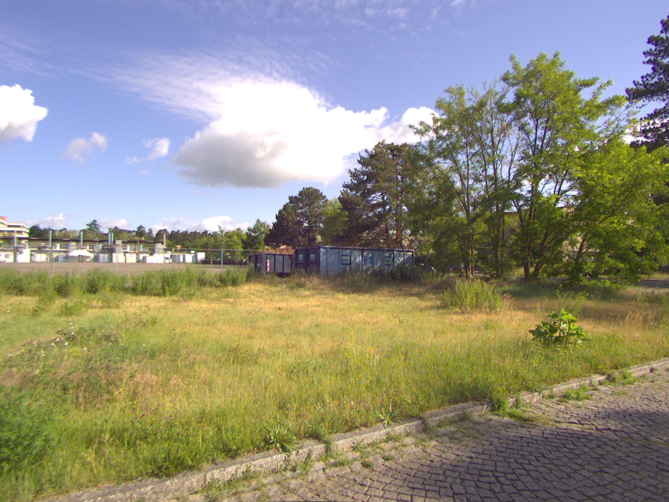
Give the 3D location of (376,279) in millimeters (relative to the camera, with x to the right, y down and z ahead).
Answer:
(1951, 1300, 19383)

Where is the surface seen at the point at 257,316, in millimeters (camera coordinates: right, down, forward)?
(-1767, 1448, 9380)

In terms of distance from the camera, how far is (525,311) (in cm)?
1098

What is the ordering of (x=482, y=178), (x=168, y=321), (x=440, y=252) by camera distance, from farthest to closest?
(x=482, y=178)
(x=440, y=252)
(x=168, y=321)

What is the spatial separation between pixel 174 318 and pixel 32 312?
2991 mm

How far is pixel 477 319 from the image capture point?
30.5 ft

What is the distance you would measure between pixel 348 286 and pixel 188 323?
863 centimetres

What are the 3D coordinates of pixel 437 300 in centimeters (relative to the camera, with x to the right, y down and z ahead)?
(308, 142, 1252)

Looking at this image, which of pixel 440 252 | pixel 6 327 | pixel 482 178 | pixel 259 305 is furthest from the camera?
pixel 482 178

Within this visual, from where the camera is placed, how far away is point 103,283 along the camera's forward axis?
44.8 ft

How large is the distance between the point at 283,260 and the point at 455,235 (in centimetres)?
1184

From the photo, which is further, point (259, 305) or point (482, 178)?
point (482, 178)

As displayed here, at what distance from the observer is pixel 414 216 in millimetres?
22204

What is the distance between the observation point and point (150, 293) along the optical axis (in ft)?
43.9

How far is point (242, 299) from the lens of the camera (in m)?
13.1

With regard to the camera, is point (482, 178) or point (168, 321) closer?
point (168, 321)

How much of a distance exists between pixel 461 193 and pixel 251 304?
45.2 ft

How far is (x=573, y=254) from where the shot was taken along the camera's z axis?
17705 millimetres

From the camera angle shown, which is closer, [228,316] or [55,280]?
[228,316]

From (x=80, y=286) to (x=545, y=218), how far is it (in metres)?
16.6

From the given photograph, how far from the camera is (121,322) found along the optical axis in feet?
23.7

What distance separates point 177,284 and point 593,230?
1498 centimetres

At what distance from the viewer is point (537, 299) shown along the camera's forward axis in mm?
13238
